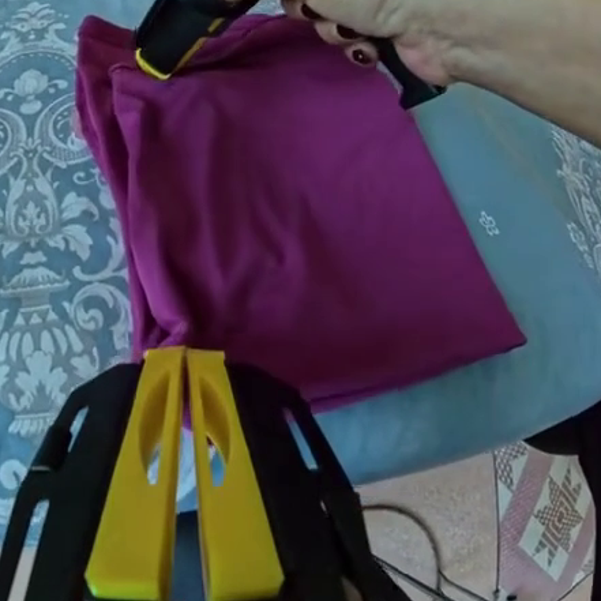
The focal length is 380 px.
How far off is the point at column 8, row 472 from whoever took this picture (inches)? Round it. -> 8 inches
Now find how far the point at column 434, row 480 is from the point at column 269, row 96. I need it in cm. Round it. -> 119 centimeters
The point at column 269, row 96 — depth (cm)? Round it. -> 40 centimeters
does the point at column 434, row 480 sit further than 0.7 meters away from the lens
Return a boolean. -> true
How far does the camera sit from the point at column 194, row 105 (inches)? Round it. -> 13 inches
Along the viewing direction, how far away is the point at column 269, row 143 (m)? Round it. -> 0.37 meters
